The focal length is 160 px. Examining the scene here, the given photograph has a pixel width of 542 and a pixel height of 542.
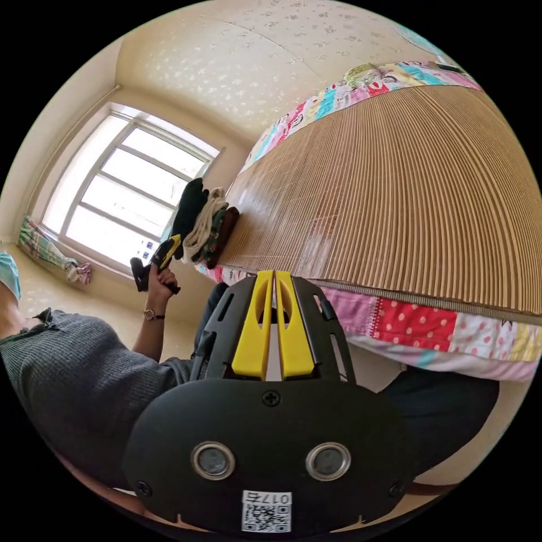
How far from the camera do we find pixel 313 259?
27.0cm

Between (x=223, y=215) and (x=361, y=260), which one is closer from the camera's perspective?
(x=361, y=260)

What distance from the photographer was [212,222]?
0.64m

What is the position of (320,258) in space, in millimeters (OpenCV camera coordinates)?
(85, -31, 259)

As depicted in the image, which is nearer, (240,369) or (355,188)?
(240,369)

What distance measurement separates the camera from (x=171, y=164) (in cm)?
138.4

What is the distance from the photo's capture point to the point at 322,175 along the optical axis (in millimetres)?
340

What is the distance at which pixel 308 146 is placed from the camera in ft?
1.49

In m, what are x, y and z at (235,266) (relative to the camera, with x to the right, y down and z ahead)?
(-0.112, -0.034, 0.509)

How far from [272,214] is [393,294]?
38.1cm

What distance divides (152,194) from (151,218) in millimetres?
285

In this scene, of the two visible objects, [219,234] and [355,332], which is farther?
[219,234]

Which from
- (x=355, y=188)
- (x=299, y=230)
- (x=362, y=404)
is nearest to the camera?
(x=362, y=404)

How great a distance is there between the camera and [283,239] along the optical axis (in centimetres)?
36.2

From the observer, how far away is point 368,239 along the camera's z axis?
0.20 metres

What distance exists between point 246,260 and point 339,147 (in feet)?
1.39

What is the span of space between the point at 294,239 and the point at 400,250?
20.8 cm

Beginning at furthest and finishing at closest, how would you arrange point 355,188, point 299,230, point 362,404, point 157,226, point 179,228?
point 157,226 > point 179,228 > point 299,230 > point 355,188 > point 362,404

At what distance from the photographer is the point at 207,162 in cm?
155.5

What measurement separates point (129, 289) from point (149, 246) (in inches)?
20.17

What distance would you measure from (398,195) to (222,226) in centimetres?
63.8

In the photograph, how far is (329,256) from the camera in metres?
0.25

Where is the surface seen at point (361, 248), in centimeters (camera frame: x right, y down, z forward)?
(13.3, -4.1, 20.6)
